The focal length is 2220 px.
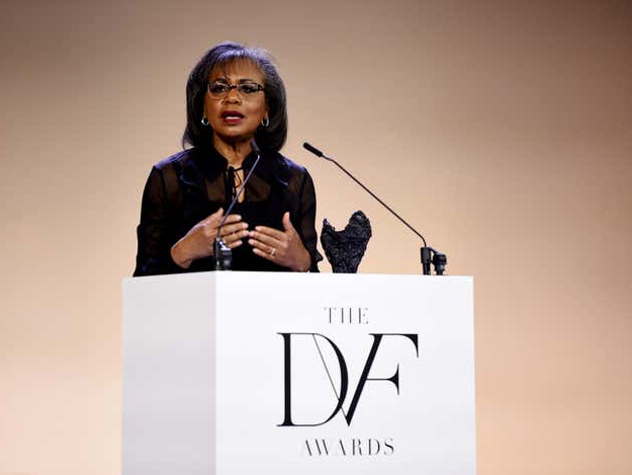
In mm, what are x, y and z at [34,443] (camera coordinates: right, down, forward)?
(-1170, 855, 9258)

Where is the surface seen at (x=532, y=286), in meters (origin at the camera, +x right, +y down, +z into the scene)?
(1.01, 0.23, 10.39)

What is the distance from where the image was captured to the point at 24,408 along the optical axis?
9.29m

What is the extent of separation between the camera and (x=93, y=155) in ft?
31.4

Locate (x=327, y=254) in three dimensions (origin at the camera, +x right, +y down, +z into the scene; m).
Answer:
(0.03, 0.05, 5.89)

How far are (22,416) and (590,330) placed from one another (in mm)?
2812

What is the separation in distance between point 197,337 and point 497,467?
563cm

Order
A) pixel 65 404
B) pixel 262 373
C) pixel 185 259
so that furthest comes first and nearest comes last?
pixel 65 404 → pixel 185 259 → pixel 262 373

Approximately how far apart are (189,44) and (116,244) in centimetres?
97

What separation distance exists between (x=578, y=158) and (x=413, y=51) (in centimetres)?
99

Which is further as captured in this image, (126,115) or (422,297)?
(126,115)

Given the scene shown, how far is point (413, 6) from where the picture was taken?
1032 centimetres

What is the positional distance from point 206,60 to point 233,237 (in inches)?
31.6

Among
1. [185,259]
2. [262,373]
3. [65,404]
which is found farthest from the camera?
[65,404]

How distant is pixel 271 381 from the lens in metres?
4.75

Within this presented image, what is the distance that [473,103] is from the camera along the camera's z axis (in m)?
10.4

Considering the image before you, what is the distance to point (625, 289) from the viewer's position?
10.6 meters

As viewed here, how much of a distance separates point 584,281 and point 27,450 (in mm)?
2854

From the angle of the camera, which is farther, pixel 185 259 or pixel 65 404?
pixel 65 404

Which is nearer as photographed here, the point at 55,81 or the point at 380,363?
the point at 380,363

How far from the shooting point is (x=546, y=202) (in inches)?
413

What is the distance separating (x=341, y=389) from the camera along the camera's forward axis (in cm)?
486

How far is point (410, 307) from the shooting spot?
5047 millimetres
